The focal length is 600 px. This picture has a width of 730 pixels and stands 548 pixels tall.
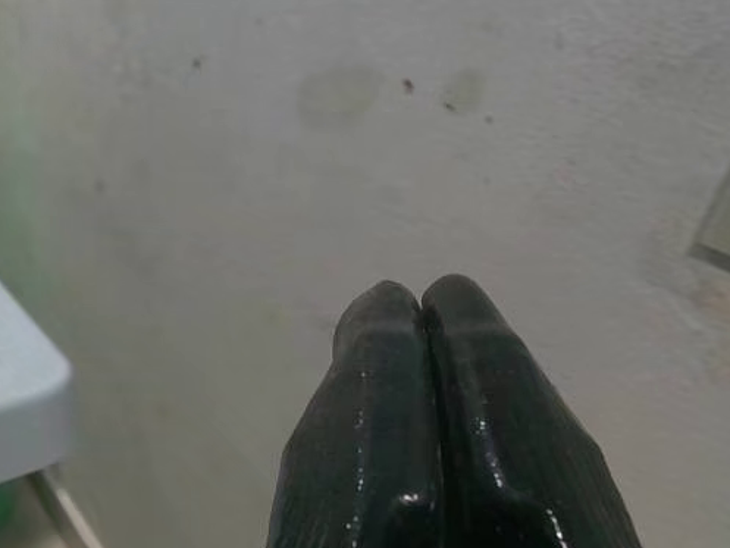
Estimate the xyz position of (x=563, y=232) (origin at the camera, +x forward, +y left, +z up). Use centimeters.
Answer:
(29.8, -9.9, 2.1)

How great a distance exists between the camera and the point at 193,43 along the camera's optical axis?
1.693ft

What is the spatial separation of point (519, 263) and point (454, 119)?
3.51 inches

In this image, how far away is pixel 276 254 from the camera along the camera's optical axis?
478 mm

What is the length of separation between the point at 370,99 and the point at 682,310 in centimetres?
21.9

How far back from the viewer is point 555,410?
0.219 ft

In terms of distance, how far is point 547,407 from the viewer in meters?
0.07

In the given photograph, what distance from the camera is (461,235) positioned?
0.34m

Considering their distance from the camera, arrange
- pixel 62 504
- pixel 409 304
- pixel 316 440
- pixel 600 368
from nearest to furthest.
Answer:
pixel 316 440
pixel 409 304
pixel 600 368
pixel 62 504

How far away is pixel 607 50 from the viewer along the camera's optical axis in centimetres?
26.8

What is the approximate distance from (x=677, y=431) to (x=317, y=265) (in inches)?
10.17

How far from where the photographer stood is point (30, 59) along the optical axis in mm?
840

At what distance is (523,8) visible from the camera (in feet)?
0.96

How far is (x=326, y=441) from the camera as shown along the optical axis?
2.46 inches

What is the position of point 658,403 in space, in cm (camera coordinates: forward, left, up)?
(27.8, -13.7, -6.0)

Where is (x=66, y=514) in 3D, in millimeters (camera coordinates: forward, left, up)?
(957, 480, -387)

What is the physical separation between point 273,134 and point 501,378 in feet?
1.35

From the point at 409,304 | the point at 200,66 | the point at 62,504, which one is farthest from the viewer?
the point at 62,504

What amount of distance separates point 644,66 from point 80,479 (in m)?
0.97

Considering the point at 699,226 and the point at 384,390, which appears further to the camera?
the point at 699,226

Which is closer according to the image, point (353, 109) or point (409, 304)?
point (409, 304)

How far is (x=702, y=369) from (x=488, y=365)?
0.778 ft

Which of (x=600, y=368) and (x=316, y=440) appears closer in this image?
(x=316, y=440)
